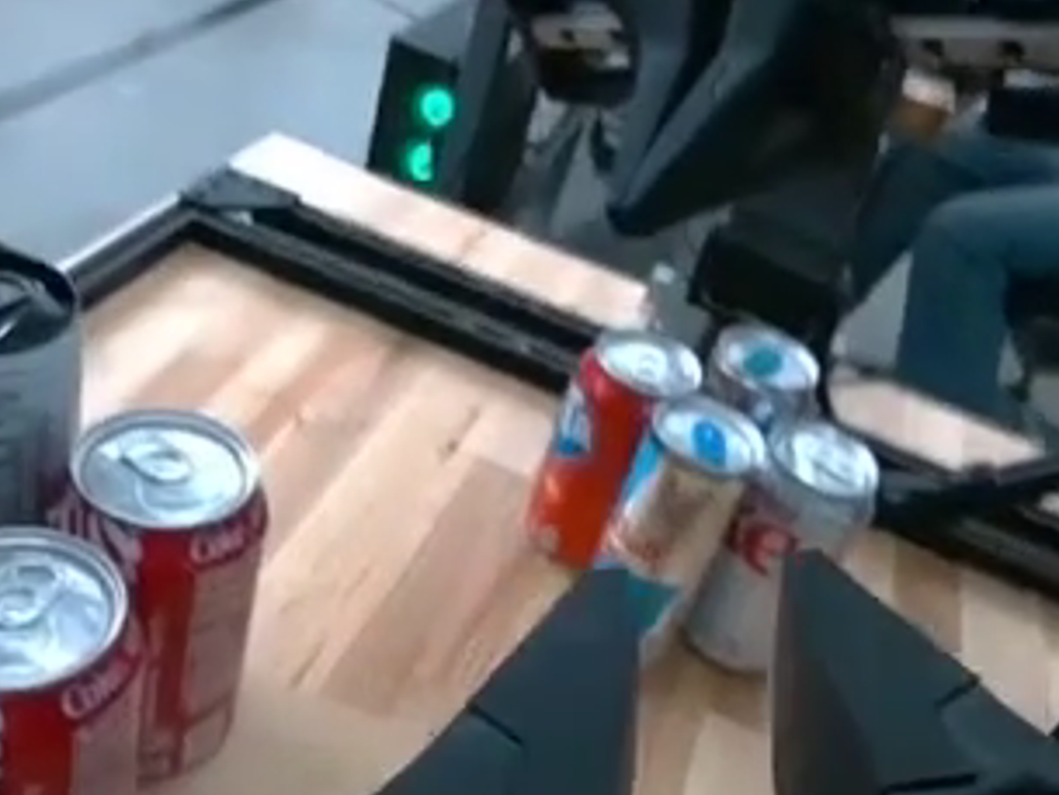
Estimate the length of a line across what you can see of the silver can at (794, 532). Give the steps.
Physical span ≈ 13.2 cm
Opposite edges: (732, 666), (842, 431)
Span in pixels = sqrt((842 - 732)^2 + (666 - 431)^2) = 259 px
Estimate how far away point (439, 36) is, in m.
2.206
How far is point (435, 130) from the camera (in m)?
2.175
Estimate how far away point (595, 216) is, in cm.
261.6
